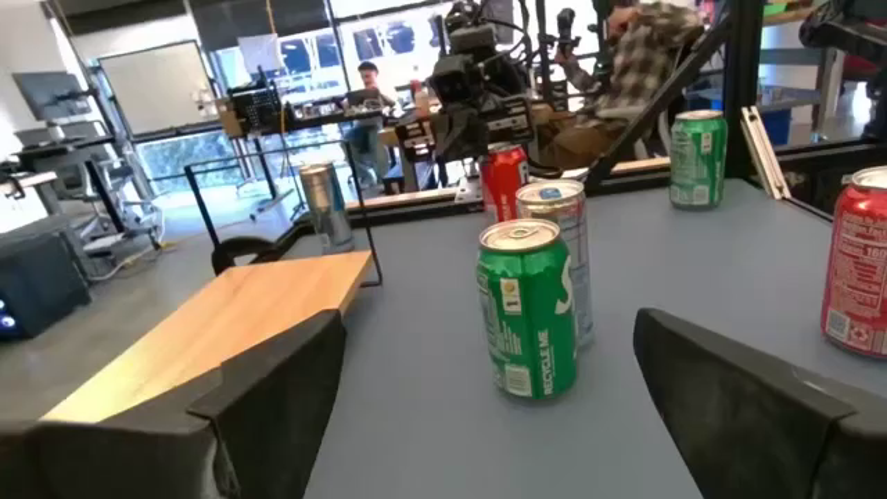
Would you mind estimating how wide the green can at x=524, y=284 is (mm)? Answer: Approximately 62 mm.
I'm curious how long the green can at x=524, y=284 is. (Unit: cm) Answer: Approximately 12.9 cm.
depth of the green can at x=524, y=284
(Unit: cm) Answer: Approximately 28.9 cm.
